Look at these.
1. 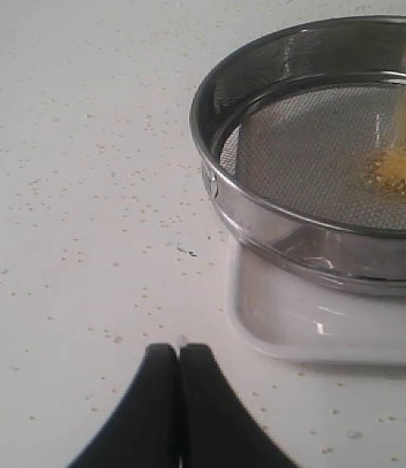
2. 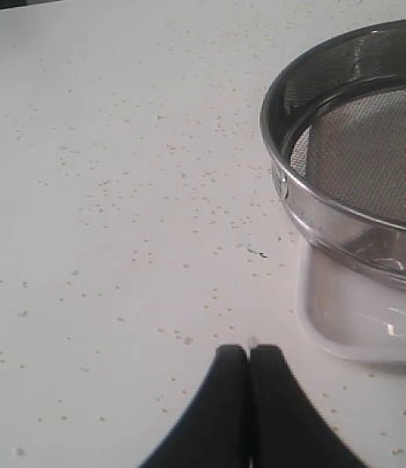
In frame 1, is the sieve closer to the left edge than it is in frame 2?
yes
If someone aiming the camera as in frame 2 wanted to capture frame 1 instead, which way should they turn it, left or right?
right
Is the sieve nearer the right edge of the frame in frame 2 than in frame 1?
yes
